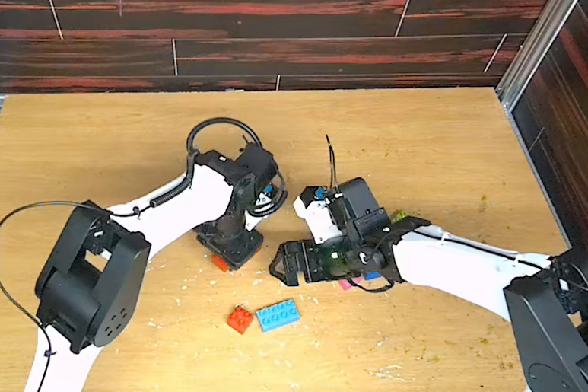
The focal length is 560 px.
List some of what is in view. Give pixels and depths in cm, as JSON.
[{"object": "small red 2x2 lego brick", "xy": [239, 318], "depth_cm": 90.1}]
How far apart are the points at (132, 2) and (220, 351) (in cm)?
64.6
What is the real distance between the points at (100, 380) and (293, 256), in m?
0.354
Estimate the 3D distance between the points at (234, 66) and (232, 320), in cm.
53.6
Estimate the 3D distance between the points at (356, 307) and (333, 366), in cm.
10.8
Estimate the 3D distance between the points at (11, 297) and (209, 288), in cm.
44.2
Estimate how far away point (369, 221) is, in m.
0.751
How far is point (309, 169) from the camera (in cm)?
110.9
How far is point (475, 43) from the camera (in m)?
1.149
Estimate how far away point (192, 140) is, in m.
0.858
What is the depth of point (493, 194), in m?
1.074
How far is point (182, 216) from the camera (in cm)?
63.9
